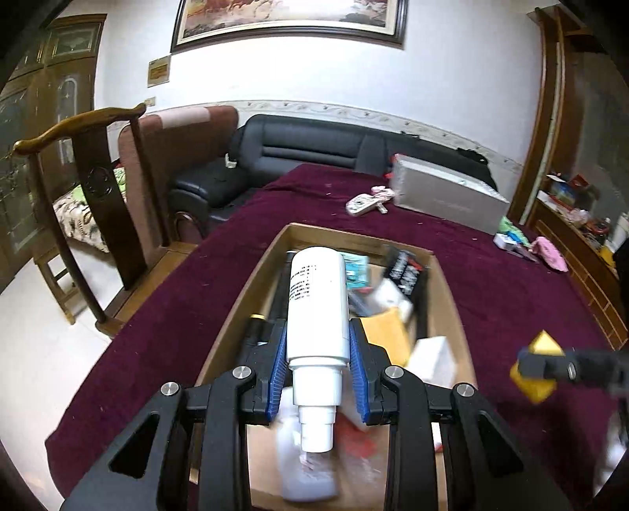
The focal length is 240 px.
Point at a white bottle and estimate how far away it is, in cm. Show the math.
Location: (317, 329)
Endpoints: (287, 349), (349, 349)
Size in the image = 349 - 287 = 62 px
Physical size ≈ 2.5 cm
Distance from the camera = focal length * physical size / size in the image = 240 * 2.5 / 62 = 9.7 cm
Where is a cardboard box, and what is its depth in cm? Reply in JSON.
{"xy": [254, 298], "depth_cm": 22.4}
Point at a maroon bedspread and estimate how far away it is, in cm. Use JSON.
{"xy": [507, 297], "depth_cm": 30.6}
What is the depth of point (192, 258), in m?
0.28
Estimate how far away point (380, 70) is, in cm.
119.9
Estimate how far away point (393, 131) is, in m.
1.44
